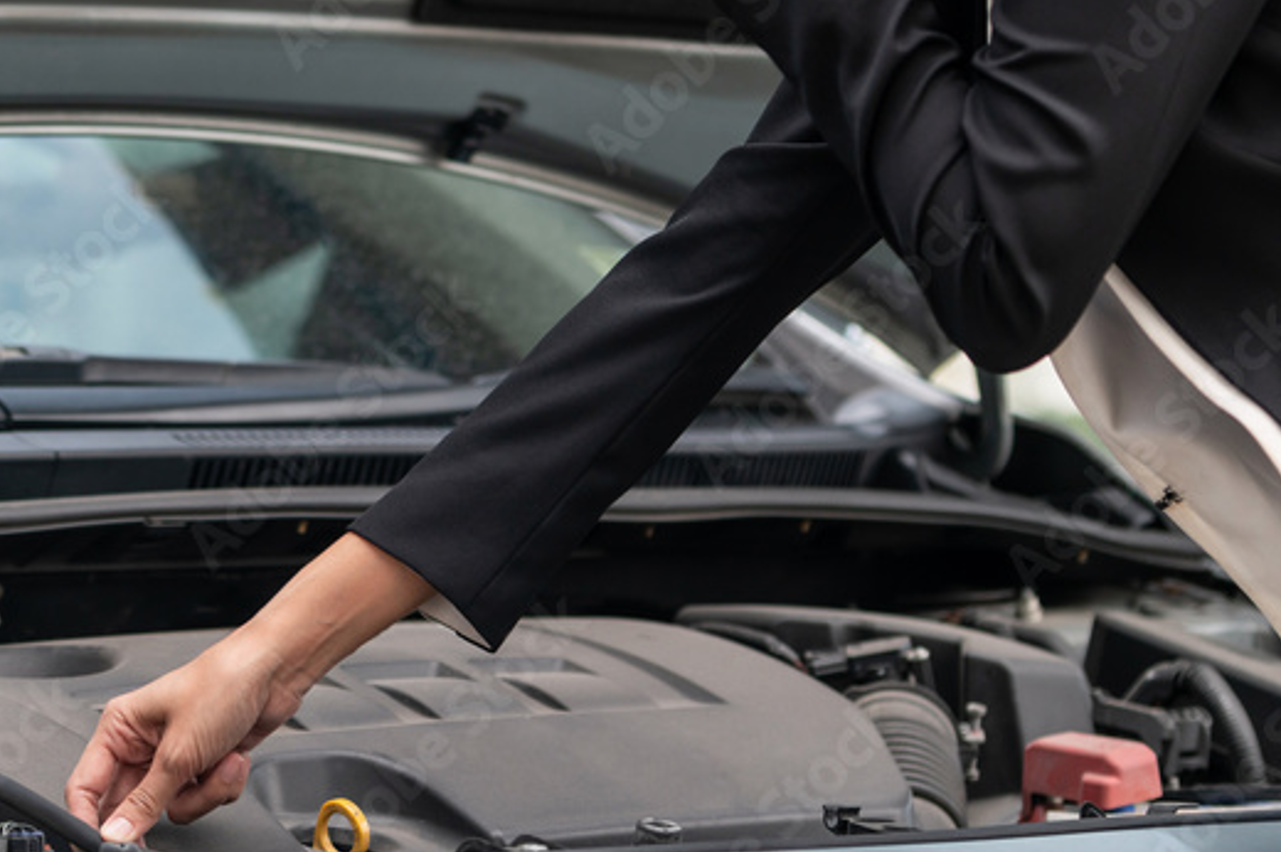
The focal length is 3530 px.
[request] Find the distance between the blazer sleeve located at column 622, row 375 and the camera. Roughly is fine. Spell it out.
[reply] one hundred sixty-three centimetres
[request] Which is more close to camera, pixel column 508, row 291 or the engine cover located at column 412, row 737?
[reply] the engine cover located at column 412, row 737
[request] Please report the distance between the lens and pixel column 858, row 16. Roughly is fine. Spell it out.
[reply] one hundred thirty-four centimetres
